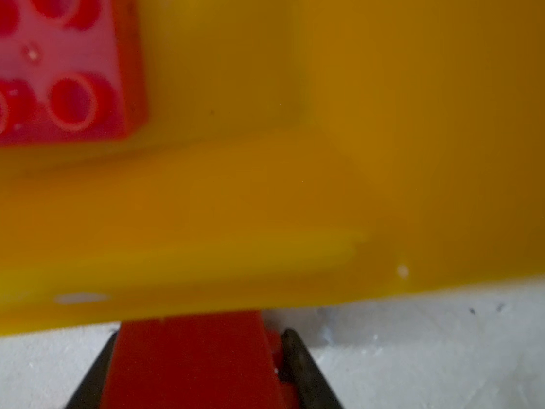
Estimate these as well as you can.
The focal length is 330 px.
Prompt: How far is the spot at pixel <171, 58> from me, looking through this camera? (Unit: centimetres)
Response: 7.0 centimetres.

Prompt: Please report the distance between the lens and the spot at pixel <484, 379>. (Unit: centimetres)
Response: 12.0 centimetres.

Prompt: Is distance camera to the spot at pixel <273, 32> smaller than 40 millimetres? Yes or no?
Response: No.

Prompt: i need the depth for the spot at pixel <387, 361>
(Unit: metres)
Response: 0.115 metres.

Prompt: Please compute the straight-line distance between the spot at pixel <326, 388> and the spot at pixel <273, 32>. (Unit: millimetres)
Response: 71 millimetres.

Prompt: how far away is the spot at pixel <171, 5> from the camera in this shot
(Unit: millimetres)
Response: 66 millimetres.

